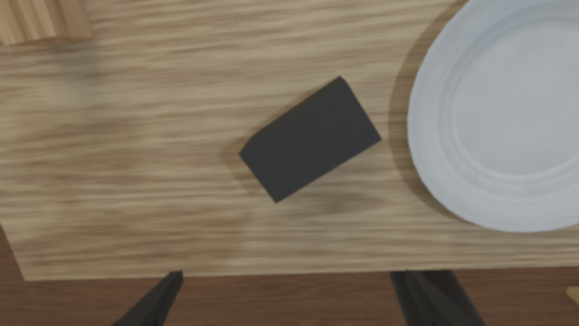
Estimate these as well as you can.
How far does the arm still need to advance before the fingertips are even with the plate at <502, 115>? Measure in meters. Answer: Still 0.162 m.
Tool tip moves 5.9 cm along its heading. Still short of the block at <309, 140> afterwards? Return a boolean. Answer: True
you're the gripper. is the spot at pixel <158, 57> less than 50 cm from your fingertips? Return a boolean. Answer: True
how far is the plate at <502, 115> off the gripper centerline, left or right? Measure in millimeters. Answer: Just about 175 mm right.
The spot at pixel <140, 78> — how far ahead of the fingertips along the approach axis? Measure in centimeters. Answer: It's 18.6 cm.
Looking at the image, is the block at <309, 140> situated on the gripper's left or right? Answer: Right!
